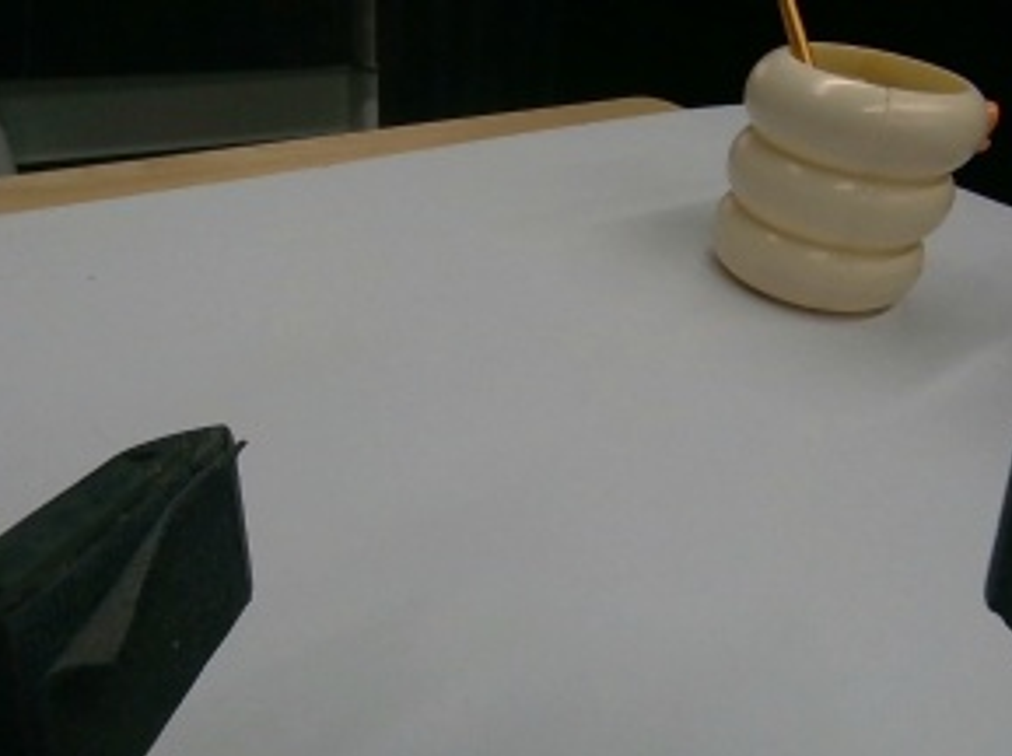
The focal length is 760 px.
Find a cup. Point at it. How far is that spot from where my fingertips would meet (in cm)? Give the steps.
Where the fingertips would meet: pixel (609, 464), depth ≈ 11.2 cm
Cup: pixel (863, 134), depth ≈ 29.6 cm
Forward = object depth − fingertip depth = 29.6 − 11.2 = 18.4 cm
Right of the fingertips ≈ 11.8 cm
Down from the fingertips ≈ -11.8 cm
Straight-line distance = √(forward² + right² + down²) = √(18.4² + 11.8² + (-11.8)²) = 24.8 cm
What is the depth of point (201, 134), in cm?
159.7
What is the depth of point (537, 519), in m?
0.225
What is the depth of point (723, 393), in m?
0.292
